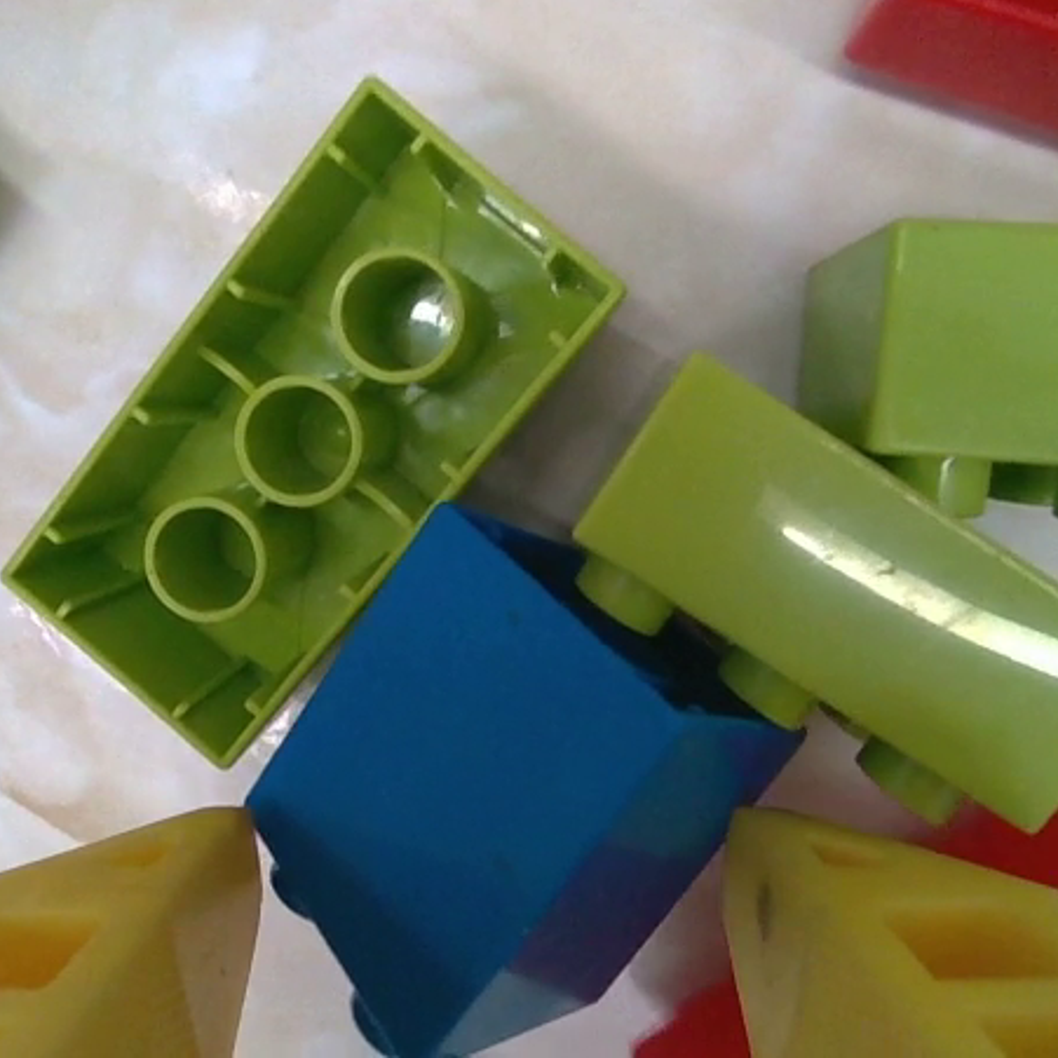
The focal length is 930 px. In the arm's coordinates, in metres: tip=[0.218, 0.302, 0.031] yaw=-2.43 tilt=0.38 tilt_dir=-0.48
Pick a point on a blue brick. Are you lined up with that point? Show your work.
Blue brick: pixel (486, 789)
Going straight down, the gripper lands at: (492, 853)
Error right in the image ≈ 0.001 m
Error up in the image ≈ 0.012 m
Image right, in the arm's axes = (cos(yaw), sin(yaw)) = (cos(-2.43), sin(-2.43)) = (-0.757, -0.653)
Image up, in the arm's axes = (-sin(yaw), cos(yaw)) = (0.653, -0.757)
Move = error right · image right + error up · image up = 0.001 · (-0.757, -0.653) + 0.012 · (0.653, -0.757) = (0.007, -0.010) m
Goal = tip + move = (0.218, 0.302) + (0.007, -0.010) = (0.225, 0.292) m
Distance to move = √(0.007² + (-0.010)²) = 0.012 m
Lined up (within 0.02 m)? 0.012 < 0.02, so yes
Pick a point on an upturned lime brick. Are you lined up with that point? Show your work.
Upturned lime brick: pixel (310, 414)
Going straight down, the gripper lands at: (492, 853)
Error right in the image ≈ -0.022 m
Error up in the image ≈ 0.044 m
Image right, in the arm's axes = (cos(yaw), sin(yaw)) = (cos(-2.43), sin(-2.43)) = (-0.757, -0.653)
Image up, in the arm's axes = (-sin(yaw), cos(yaw)) = (0.653, -0.757)
Move = error right · image right + error up · image up = -0.022 · (-0.757, -0.653) + 0.044 · (0.653, -0.757) = (0.045, -0.019) m
Goal = tip + move = (0.218, 0.302) + (0.045, -0.019) = (0.263, 0.283) m
Distance to move = √(0.045² + (-0.019)²) = 0.049 m
Lined up (within 0.02 m)? 0.049 ≥ 0.02, so no
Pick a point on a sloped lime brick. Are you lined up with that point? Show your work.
Sloped lime brick: pixel (838, 578)
Going straight down, the gripper lands at: (492, 853)
Error right in the image ≈ 0.030 m
Error up in the image ≈ 0.031 m
Image right, in the arm's axes = (cos(yaw), sin(yaw)) = (cos(-2.43), sin(-2.43)) = (-0.757, -0.653)
Image up, in the arm's axes = (-sin(yaw), cos(yaw)) = (0.653, -0.757)
Move = error right · image right + error up · image up = 0.030 · (-0.757, -0.653) + 0.031 · (0.653, -0.757) = (-0.002, -0.043) m
Goal = tip + move = (0.218, 0.302) + (-0.002, -0.043) = (0.216, 0.259) m
Distance to move = √((-0.002)² + (-0.043)²) = 0.043 m
Lined up (within 0.02 m)? 0.043 ≥ 0.02, so no
